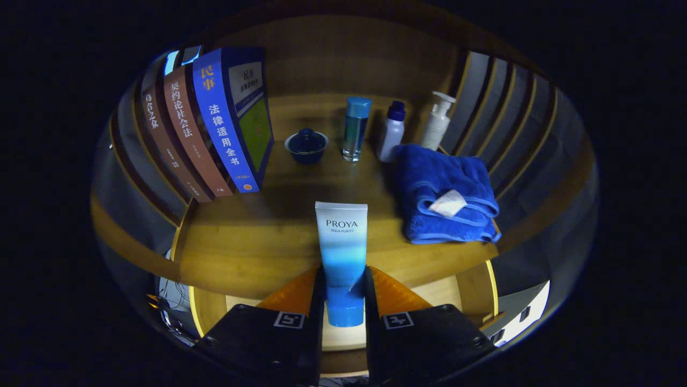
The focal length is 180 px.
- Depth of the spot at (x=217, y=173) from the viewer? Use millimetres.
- about 202mm
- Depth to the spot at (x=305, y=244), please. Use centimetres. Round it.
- about 22cm
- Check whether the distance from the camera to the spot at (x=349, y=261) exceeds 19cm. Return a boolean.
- false
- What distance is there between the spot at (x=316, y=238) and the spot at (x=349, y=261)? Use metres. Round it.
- about 0.11m
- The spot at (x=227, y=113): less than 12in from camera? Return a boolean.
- true
